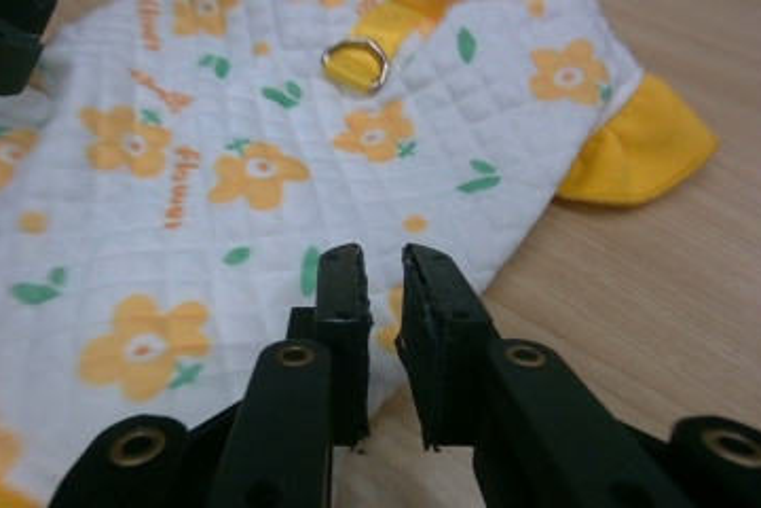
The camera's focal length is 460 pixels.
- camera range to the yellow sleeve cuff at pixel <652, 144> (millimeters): 151
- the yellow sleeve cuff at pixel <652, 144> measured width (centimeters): 3.1
